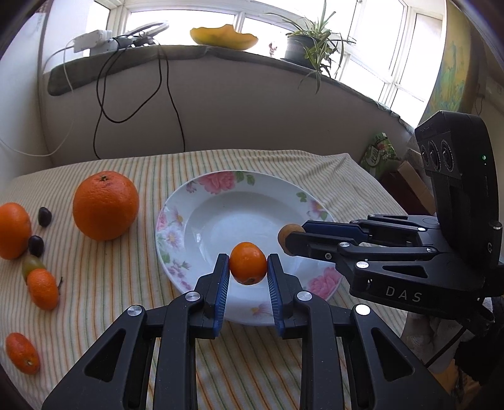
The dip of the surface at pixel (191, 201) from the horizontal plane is 35 degrees.
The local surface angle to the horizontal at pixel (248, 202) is 28 degrees.
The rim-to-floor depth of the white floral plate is 3.0 cm.
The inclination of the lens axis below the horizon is 41 degrees.
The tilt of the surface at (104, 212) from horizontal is 59 degrees.
